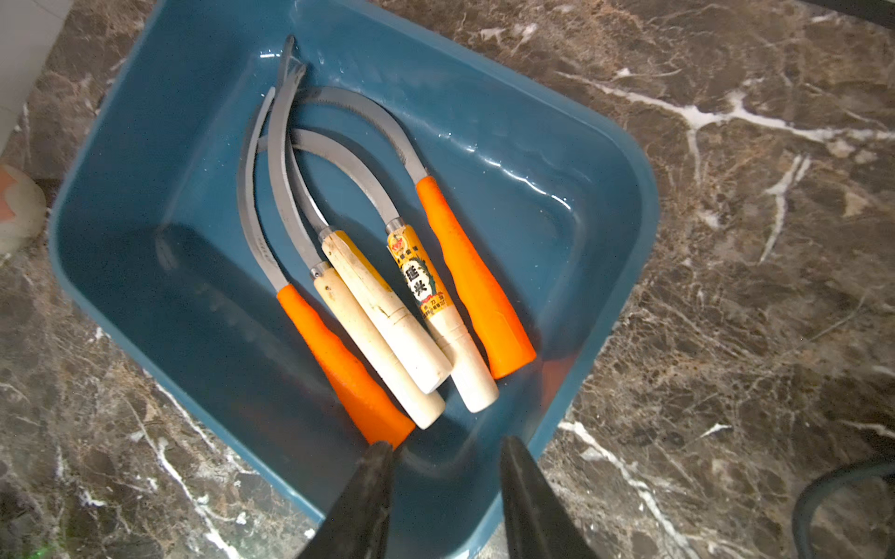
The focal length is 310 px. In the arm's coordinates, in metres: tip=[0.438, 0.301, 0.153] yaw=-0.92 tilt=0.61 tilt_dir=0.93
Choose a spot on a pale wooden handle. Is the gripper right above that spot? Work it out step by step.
Pale wooden handle: pixel (424, 359)
Going straight down, the gripper lands at: (479, 385)
Gap right in the picture ≈ -0.033 m
Gap up in the picture ≈ 0.015 m
Picture right, in the arm's axes = (cos(yaw), sin(yaw)) = (cos(-0.92), sin(-0.92)) = (0.606, -0.796)
Picture up, in the arm's axes = (-sin(yaw), cos(yaw)) = (0.796, 0.606)
Move = gap right × picture right + gap up × picture up = -0.033 × (0.606, -0.796) + 0.015 × (0.796, 0.606) = (-0.008, 0.035) m
New position = tip + move = (0.438, 0.301) + (-0.008, 0.035) = (0.430, 0.336) m
Distance to move = √((-0.008)² + 0.035²) = 0.036 m
Lined up (within 0.02 m)? 0.036 ≥ 0.02, so no
